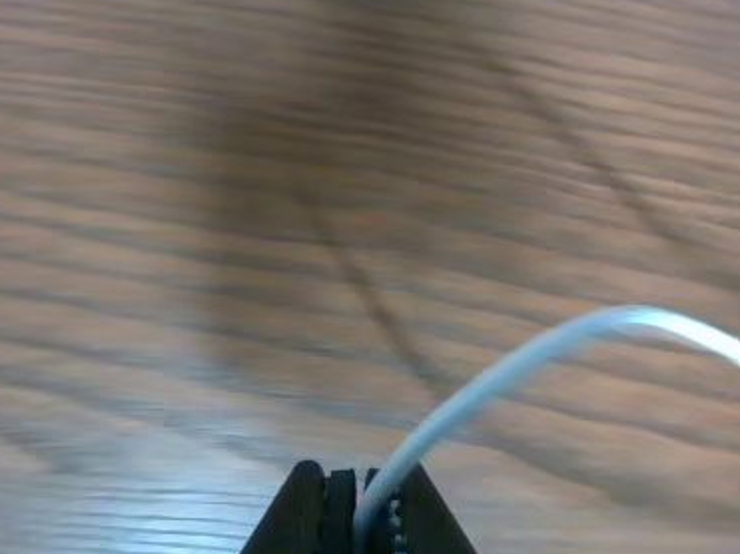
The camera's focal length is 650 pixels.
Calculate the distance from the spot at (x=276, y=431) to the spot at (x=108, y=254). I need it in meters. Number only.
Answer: 0.068
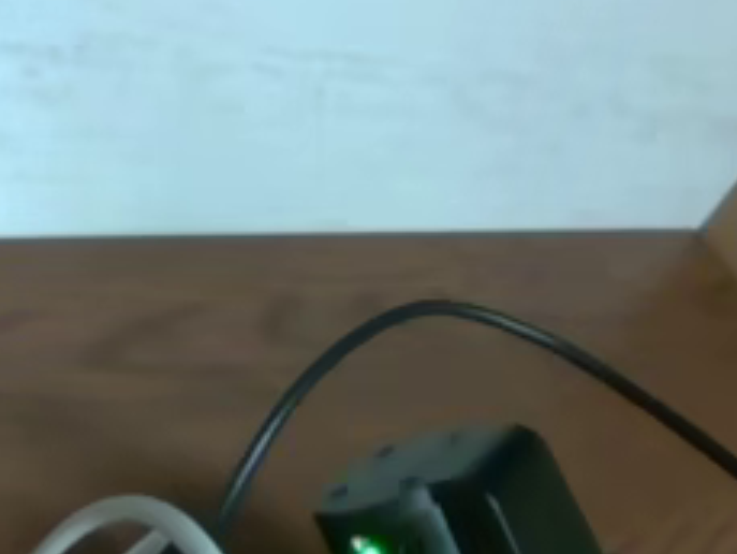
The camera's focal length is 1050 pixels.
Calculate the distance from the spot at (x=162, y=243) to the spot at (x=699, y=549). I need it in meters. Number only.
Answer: 0.437
